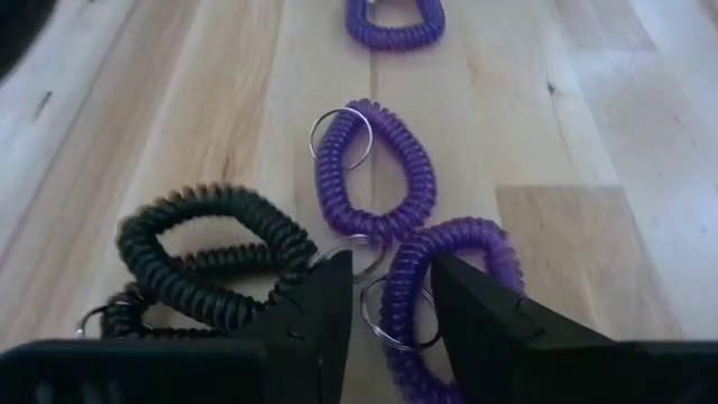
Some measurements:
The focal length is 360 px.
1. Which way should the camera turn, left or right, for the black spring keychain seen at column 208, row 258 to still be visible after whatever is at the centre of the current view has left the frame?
Left.
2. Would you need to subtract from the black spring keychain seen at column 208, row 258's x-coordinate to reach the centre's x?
No.
